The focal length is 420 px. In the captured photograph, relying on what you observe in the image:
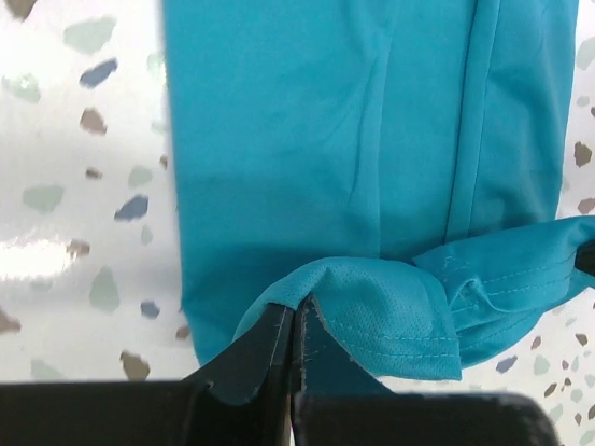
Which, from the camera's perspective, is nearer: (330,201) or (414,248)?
(330,201)

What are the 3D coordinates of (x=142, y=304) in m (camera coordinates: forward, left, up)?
(0.202, 0.073, -0.039)

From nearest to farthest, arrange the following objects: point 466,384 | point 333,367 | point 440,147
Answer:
point 333,367, point 440,147, point 466,384

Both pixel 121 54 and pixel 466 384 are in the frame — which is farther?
pixel 466 384

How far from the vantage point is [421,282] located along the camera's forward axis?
0.557ft

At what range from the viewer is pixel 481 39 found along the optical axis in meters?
0.223

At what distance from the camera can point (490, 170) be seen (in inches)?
9.42

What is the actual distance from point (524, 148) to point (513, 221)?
1.74 inches

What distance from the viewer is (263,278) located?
0.213m

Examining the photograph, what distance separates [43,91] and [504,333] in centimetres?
22.9

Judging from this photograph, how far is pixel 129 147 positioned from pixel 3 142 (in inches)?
1.81

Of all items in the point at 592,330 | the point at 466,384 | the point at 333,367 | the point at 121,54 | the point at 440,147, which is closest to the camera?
the point at 333,367

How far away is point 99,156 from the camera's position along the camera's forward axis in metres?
0.184

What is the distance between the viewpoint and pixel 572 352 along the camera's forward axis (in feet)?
1.037

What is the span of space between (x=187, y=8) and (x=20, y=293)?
0.141m

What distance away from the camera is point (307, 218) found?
0.704 ft

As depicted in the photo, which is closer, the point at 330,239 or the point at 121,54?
the point at 121,54

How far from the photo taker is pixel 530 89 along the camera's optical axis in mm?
233

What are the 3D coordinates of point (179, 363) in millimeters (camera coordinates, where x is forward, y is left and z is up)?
(213, 60, -71)

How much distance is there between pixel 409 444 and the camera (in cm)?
3.0

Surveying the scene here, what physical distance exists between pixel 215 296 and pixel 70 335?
0.066 m

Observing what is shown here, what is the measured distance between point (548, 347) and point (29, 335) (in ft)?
1.093

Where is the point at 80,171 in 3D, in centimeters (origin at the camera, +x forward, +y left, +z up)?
(18.2, 9.2, 2.2)
